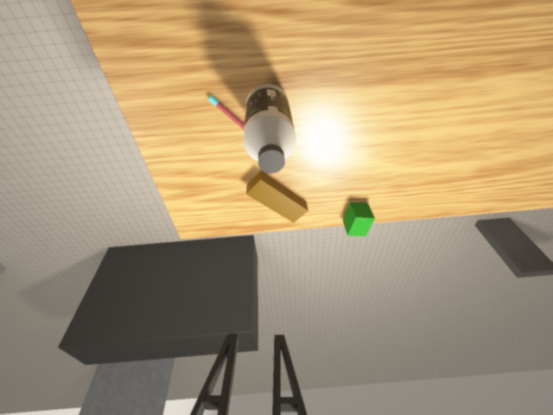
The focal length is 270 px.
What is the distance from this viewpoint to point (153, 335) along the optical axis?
1.249 m

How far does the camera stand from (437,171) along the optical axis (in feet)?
1.676

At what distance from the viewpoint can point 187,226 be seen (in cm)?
57.2

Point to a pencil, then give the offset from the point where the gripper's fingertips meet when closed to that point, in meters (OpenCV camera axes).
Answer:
[225, 111], offset (-0.065, -0.204, 0.272)

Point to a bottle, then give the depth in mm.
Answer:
(269, 127), 307 mm

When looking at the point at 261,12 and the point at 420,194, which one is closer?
the point at 261,12

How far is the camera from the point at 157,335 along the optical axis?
125.0cm

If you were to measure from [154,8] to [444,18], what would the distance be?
1.176 feet

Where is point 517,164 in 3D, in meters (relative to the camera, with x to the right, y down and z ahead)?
(0.449, -0.080, 0.510)

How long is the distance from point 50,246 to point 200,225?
5.313 feet

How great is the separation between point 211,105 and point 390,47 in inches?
10.24

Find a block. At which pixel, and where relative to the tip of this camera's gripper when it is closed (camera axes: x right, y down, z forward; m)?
(276, 197), offset (0.010, -0.080, 0.364)

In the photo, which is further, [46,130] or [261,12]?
[46,130]

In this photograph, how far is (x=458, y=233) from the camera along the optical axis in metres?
1.761

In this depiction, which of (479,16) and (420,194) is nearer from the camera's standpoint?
(479,16)

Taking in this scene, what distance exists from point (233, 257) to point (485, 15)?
55.32 inches

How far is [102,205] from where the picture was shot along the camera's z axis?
144.8 cm

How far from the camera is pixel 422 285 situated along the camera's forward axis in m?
2.183

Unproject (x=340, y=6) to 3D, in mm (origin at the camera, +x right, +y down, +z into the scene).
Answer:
(78, -244, 332)

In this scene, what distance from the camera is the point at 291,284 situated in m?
2.063
